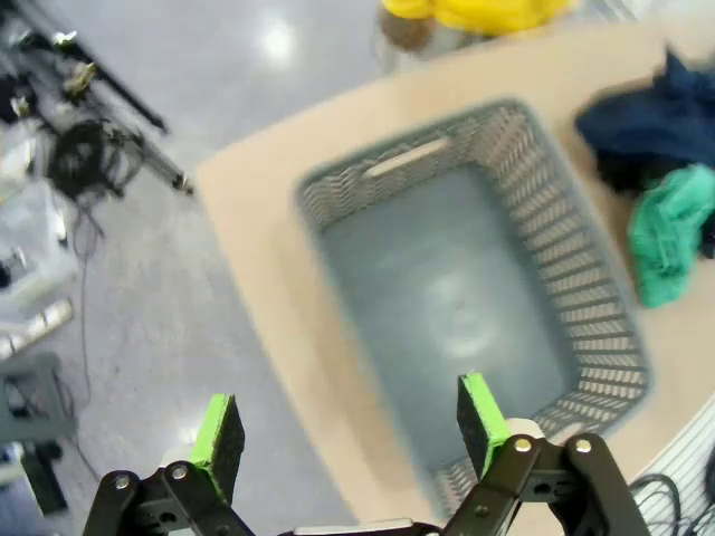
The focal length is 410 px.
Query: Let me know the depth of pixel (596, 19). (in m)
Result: It's roughly 1.425 m from the lens.
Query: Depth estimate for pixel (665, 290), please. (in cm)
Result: Roughly 37.2 cm from the viewpoint.
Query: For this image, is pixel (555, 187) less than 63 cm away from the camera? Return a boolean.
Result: True
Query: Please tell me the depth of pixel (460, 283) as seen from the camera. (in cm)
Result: Depth: 41.3 cm.
